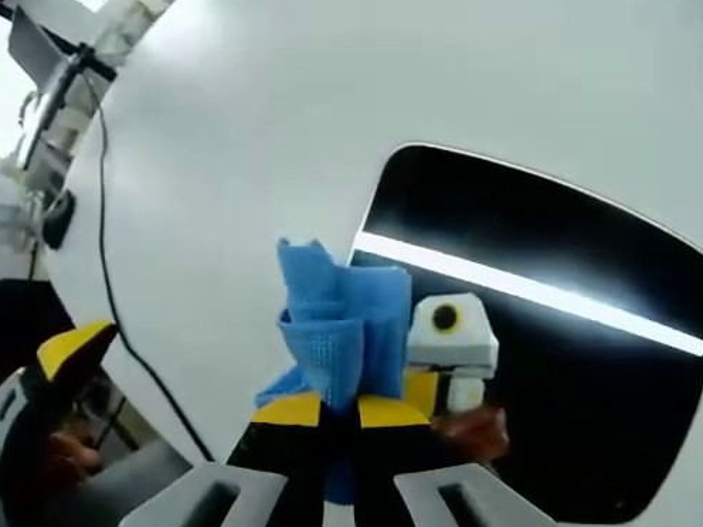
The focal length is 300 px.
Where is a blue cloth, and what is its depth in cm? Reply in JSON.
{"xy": [345, 319], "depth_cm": 10.2}
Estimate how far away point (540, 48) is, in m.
0.12
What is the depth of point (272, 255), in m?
0.17
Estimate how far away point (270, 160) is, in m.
0.18
